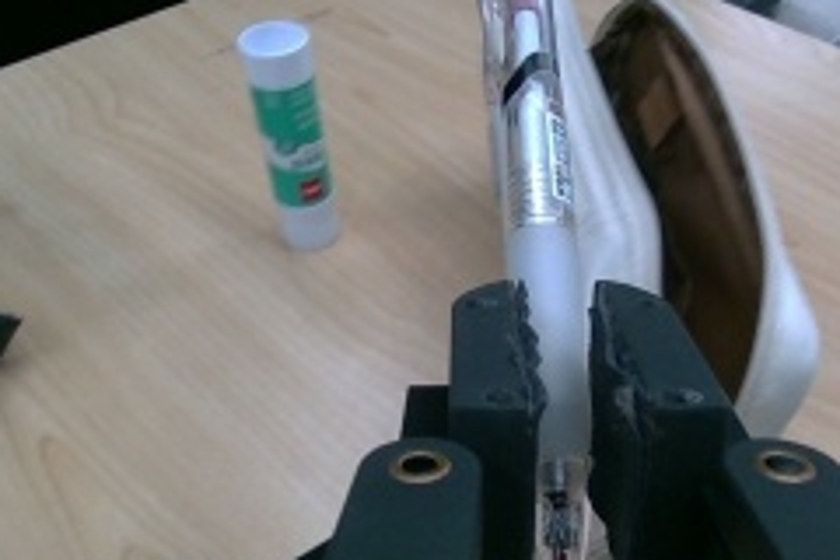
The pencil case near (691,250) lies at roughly 24 cm from the camera.
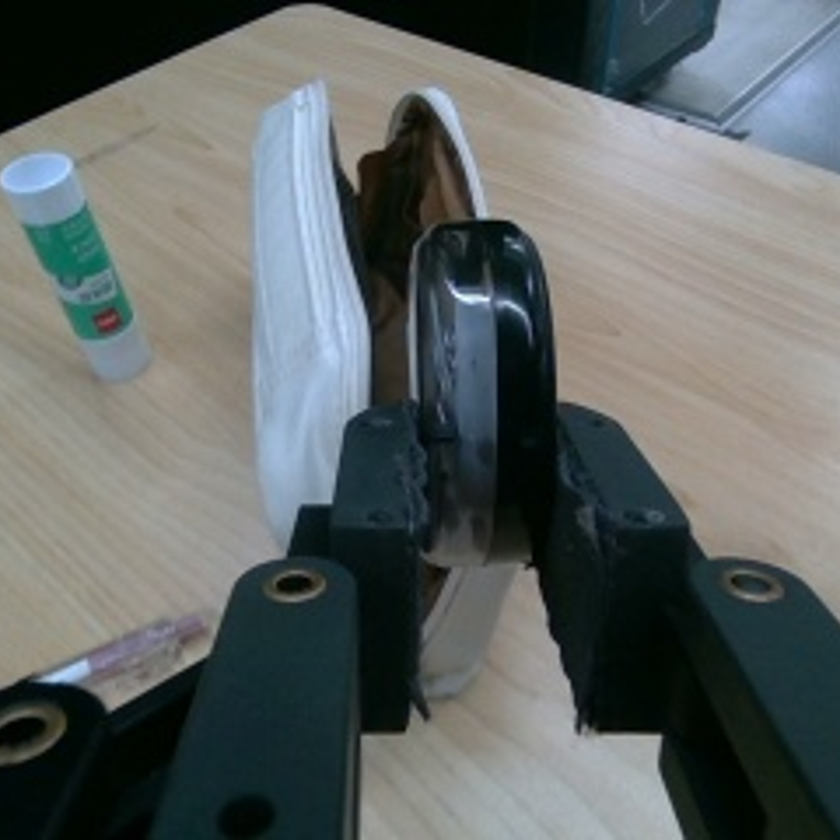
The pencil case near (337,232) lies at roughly 20 cm from the camera.
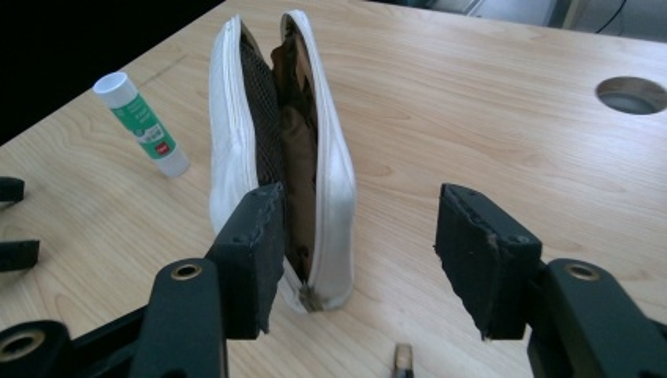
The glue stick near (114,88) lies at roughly 24 cm from the camera.
